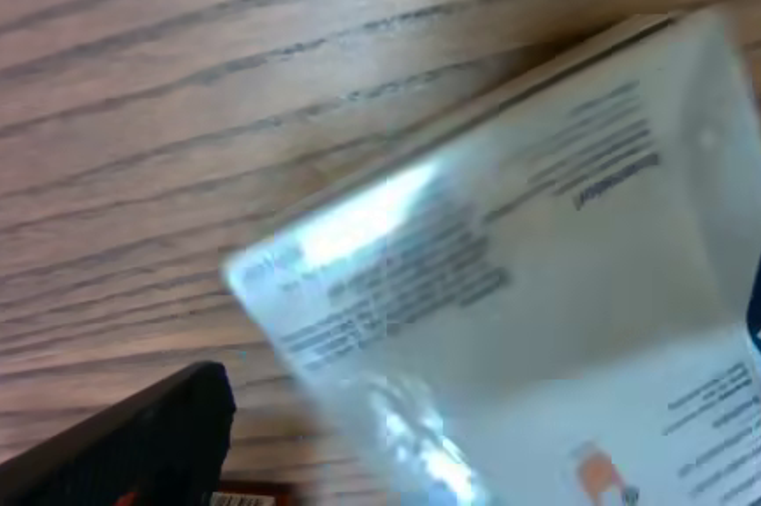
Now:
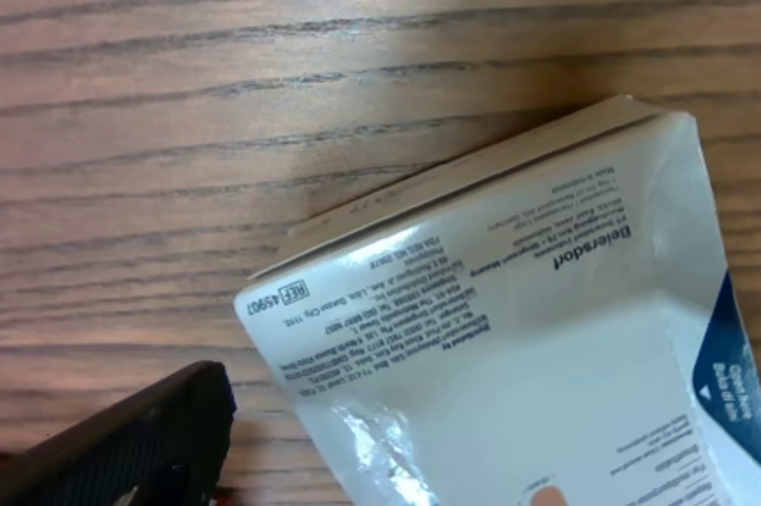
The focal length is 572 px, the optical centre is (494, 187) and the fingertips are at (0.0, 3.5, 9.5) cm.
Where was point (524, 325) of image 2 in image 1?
[549, 275]
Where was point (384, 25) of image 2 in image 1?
out of view
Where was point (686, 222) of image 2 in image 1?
[723, 141]
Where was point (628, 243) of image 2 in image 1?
[658, 171]
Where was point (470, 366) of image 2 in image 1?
[490, 324]
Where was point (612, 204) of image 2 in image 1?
[637, 127]
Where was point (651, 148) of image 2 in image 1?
[677, 53]
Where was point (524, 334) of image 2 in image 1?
[549, 285]
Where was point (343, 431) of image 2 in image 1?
[359, 405]
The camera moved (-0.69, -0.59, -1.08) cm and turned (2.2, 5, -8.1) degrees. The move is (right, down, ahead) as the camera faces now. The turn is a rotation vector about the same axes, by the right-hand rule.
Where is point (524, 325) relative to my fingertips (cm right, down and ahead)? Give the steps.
In image 1: (549, 275)
Lens distortion: small
With the camera's turn undone = (549, 275) rotated by (-2.2, -5, 8.1) degrees = (485, 301)
Disparity in x = 485 - 524 = -39 px
Pixels from centre = 485 - 494 = -9 px
Depth = (focal length × move right - pixels from centre × move ahead) / disparity = (572 × (-0.69) - (-9) × (-1.08)) / (-39) = (-394.68 - 9.72) / (-39) = -404.4 / (-39) = 10.4 cm
Right of the camera = (x - centre x) × depth / focal length = (524 - 494) × 10.4 / 572 = 0.5 cm
Down from the camera = (y - centre y) × depth / focal length = (325 - 187) × 10.4 / 572 = 2.5 cm
Offset = (right, down, depth) - fingertips = (0.5, 2.5, 10.4) - (0.0, 3.5, 9.5) = (0.5, -1.0, 0.9) cm
Between the fingers? maybe
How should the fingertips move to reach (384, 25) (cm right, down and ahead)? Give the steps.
In image 1: out of view, so can't triangulate
Estimated depth ≈ 11.7 cm
Right of the camera = (x - centre x) × depth / focal length = (384 - 494) × 11.7 / 572 = -2.2 cm
Down from the camera = (y - centre y) × depth / focal length = (25 - 187) × 11.7 / 572 = -3.3 cm
Offset = (right, down, depth) - fingertips = (-2.2, -3.3, 11.7) - (0.0, 3.5, 9.5) = (-2.2, -6.8, 2.2) cm
Between the fingers? no
